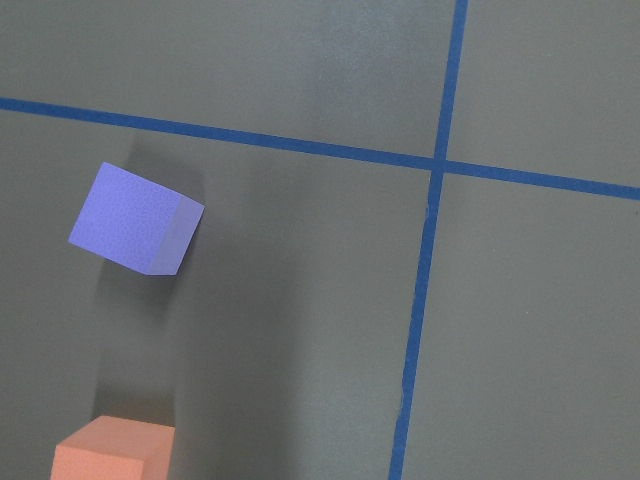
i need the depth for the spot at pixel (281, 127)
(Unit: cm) Roughly 37.8 centimeters from the viewpoint.
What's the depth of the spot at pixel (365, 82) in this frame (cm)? Around 37.8 centimeters.
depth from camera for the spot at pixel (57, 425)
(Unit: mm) That's 368 millimeters.
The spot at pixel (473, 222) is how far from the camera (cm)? Approximately 37.1 centimeters.
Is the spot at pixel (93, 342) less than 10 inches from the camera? No.
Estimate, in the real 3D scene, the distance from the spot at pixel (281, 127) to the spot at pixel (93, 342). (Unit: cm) Looks like 23.1 centimeters.
